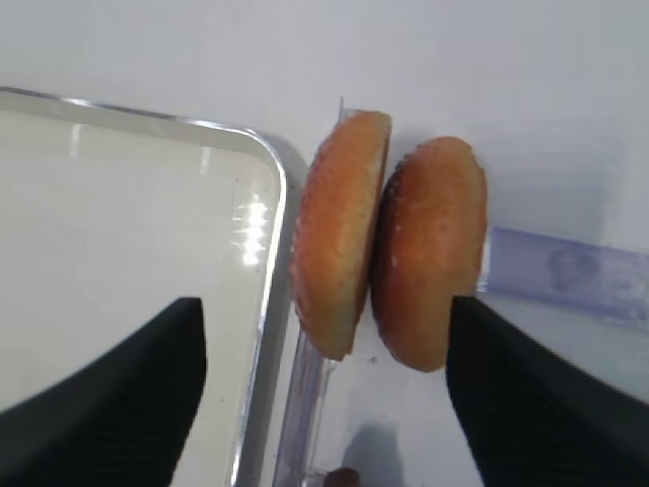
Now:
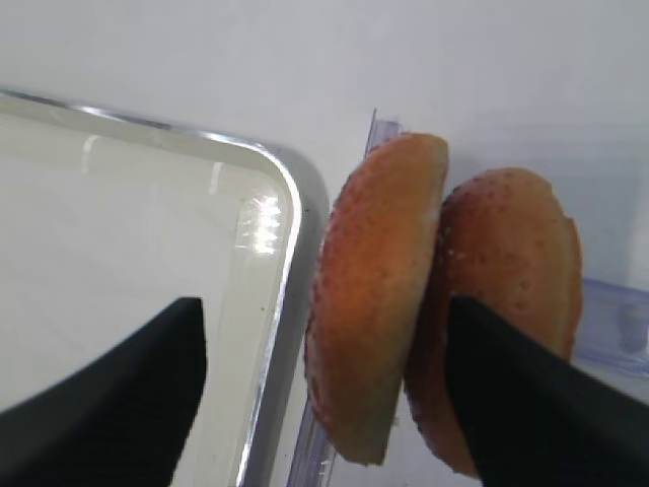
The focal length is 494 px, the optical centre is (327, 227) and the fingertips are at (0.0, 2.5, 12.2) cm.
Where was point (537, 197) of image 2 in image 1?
[458, 154]
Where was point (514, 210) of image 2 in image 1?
[441, 163]
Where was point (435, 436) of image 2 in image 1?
[395, 343]
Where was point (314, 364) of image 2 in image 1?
[298, 283]
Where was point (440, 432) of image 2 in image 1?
[399, 339]
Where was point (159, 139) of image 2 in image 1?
[158, 128]
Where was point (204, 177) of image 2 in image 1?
[197, 160]
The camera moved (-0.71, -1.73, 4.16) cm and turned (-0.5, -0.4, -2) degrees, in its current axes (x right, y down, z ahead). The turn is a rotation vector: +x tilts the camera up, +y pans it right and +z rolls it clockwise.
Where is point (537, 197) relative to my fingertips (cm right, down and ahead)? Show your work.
In image 1: (458, 154)
Lens distortion: small
Without the rotation = (458, 154) rotated by (0.5, 0.4, 2) degrees = (464, 154)
Disparity in x = 464 - 537 = -73 px
Pixels from centre = 464 - 327 = 137 px
Depth = (focal length · move right - pixels from centre · move ahead) / disparity = (494 · (-0.71) - 137 · 4.16) / (-73) = (-350.74 - 569.92) / (-73) = -920.66 / (-73) = 12.6 cm
Right of the camera = (x - centre x) · depth / focal length = (537 - 327) · 12.6 / 494 = 5.4 cm
Down from the camera = (y - centre y) · depth / focal length = (197 - 227) · 12.6 / 494 = -0.8 cm
From the fingertips = (right, down, depth) - fingertips = (5.4, -0.8, 12.6) - (0.0, 2.5, 12.2) = (5.4, -3.3, 0.4) cm
Between the fingers? no
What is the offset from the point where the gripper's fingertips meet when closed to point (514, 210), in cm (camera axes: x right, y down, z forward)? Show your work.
In image 1: (441, 163)
Lens distortion: small
Without the rotation = (441, 163) rotated by (0.5, 0.4, 2) degrees = (447, 163)
Disparity in x = 447 - 514 = -67 px
Pixels from centre = 447 - 327 = 120 px
Depth = (focal length · move right - pixels from centre · move ahead) / disparity = (494 · (-0.71) - 120 · 4.16) / (-67) = (-350.74 - 499.2) / (-67) = -849.94 / (-67) = 12.7 cm
Right of the camera = (x - centre x) · depth / focal length = (514 - 327) · 12.7 / 494 = 4.8 cm
Down from the camera = (y - centre y) · depth / focal length = (210 - 227) · 12.7 / 494 = -0.4 cm
From the fingertips = (right, down, depth) - fingertips = (4.8, -0.4, 12.7) - (0.0, 2.5, 12.2) = (4.8, -2.9, 0.5) cm
Between the fingers? no
